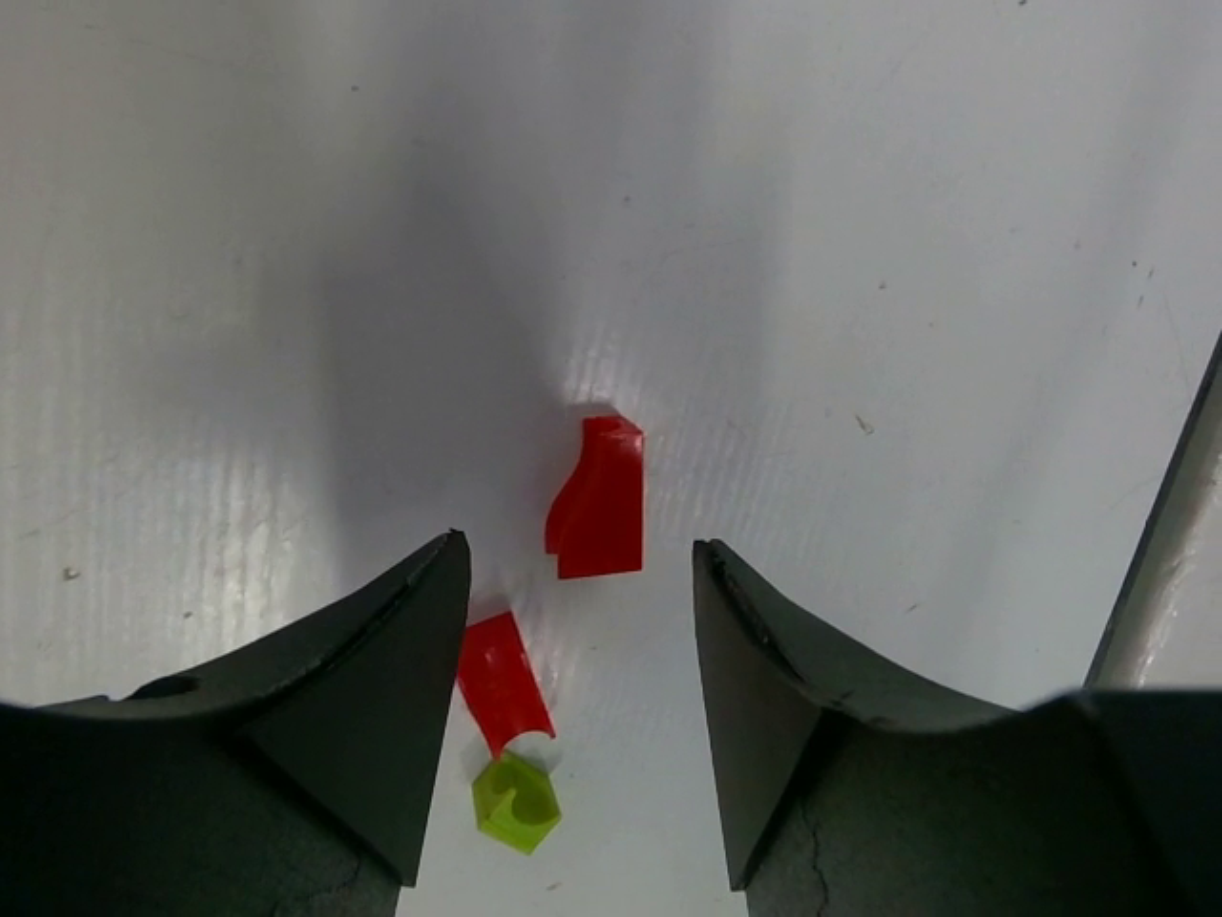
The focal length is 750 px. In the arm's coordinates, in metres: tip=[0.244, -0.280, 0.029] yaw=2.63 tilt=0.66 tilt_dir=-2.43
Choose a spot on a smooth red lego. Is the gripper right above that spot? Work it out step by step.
Smooth red lego: pixel (600, 501)
Spot straight below the gripper: (568, 534)
Offset right in the image ≈ 0.007 m
Offset up in the image ≈ 0.006 m
Image right, in the arm's axes = (cos(yaw), sin(yaw)) = (cos(2.63), sin(2.63)) = (-0.872, 0.490)
Image up, in the arm's axes = (-sin(yaw), cos(yaw)) = (-0.490, -0.872)
Move = offset right × image right + offset up × image up = 0.007 × (-0.872, 0.490) + 0.006 × (-0.490, -0.872) = (-0.009, -0.002) m
New position = tip + move = (0.244, -0.280) + (-0.009, -0.002) = (0.235, -0.282) m
Distance to move = √((-0.009)² + (-0.002)²) = 0.009 m
Lined up (within 0.02 m)? 0.009 < 0.02, so yes
